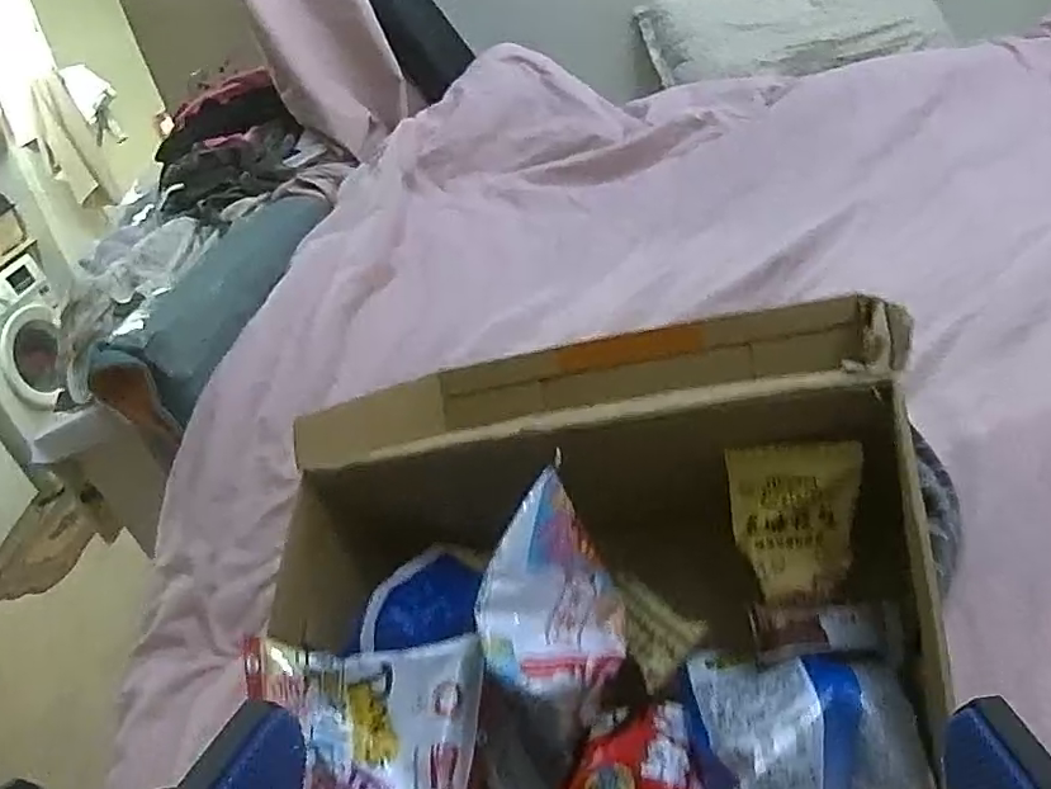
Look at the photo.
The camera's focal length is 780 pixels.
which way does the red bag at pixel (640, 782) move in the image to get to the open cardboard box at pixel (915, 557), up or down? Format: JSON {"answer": "up"}
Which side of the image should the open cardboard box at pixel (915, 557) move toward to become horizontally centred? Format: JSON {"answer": "left"}
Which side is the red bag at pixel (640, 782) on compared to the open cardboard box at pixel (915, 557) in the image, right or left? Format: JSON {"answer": "left"}
